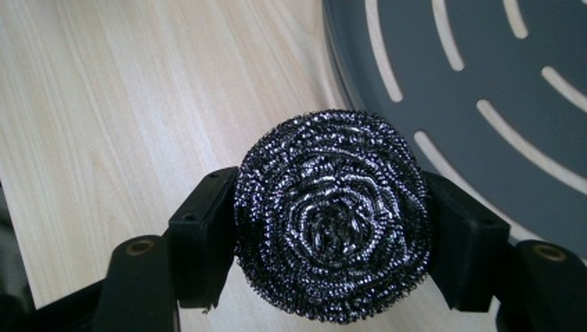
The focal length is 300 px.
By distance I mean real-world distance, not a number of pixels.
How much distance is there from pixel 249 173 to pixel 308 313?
34 millimetres

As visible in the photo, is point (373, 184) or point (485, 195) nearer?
point (373, 184)

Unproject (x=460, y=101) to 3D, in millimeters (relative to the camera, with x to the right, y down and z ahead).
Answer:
(98, -38, 176)

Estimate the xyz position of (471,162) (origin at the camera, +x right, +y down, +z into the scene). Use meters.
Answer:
(0.102, -0.002, 0.171)

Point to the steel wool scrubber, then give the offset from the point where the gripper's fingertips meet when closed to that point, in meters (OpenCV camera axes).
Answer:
(332, 213), offset (0.000, 0.004, -0.049)

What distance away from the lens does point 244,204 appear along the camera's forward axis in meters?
0.07

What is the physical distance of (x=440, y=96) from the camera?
0.18 m

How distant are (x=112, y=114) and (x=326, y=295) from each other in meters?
0.20

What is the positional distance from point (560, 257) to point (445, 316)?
0.13 m

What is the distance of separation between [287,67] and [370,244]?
15.3cm

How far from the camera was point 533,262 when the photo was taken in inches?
2.29

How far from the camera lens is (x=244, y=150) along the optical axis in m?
0.19

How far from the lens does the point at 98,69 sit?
21.0cm

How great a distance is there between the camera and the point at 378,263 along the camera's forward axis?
0.06 metres

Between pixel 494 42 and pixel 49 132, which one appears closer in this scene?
pixel 494 42

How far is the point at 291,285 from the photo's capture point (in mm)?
66

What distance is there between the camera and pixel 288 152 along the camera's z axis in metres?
0.07

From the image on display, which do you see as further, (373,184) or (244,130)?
(244,130)
